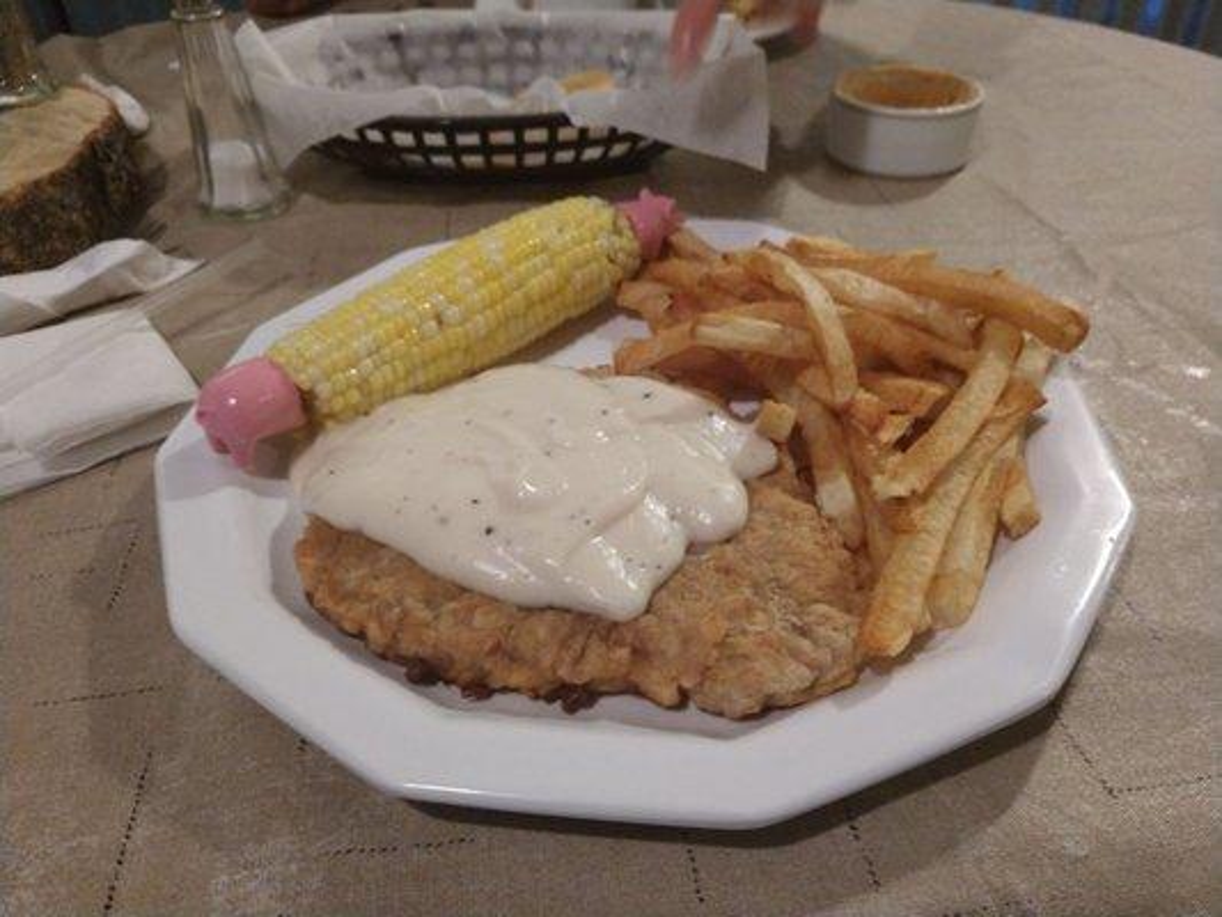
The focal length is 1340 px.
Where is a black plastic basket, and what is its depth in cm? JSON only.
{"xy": [489, 150], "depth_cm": 61.9}
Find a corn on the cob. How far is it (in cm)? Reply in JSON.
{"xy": [461, 308], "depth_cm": 47.7}
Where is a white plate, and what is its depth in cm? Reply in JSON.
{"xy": [631, 730], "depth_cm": 35.5}
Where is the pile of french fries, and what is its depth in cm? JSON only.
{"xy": [872, 400], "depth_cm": 41.3}
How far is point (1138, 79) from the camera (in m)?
0.748
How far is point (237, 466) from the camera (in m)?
0.435
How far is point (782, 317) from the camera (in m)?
0.436
